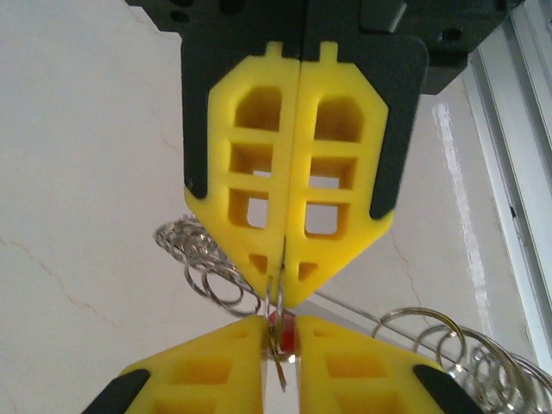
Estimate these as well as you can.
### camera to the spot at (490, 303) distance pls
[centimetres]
24

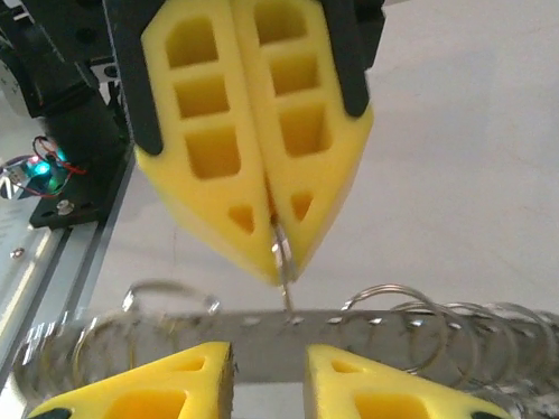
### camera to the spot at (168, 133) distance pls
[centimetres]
9

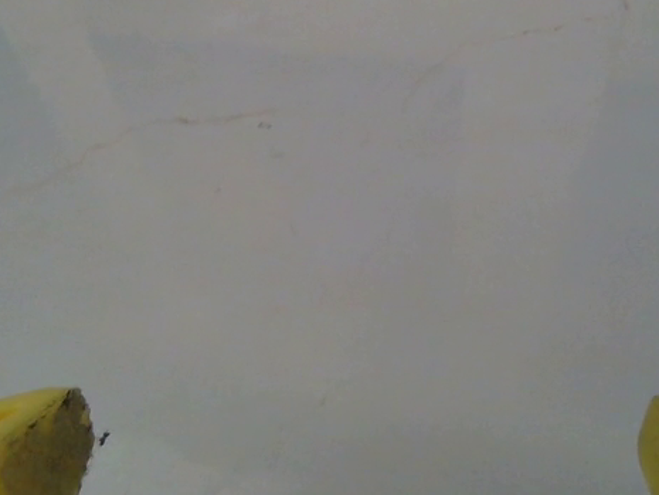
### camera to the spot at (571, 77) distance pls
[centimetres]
26

